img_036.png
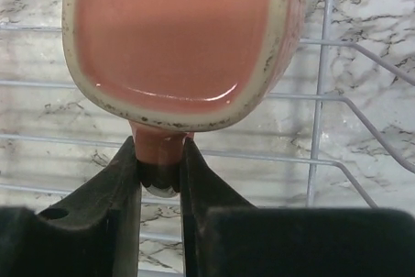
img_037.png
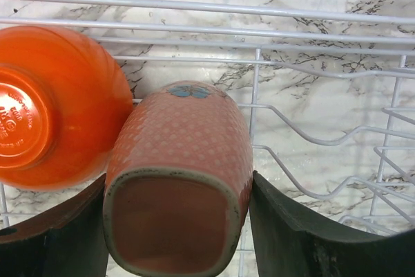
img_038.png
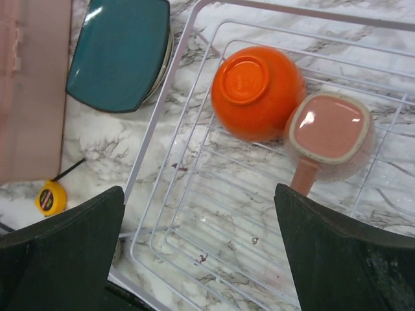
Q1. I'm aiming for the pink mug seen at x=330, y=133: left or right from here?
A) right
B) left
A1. A) right

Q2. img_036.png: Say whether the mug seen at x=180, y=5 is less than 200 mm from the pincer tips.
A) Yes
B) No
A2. A) Yes

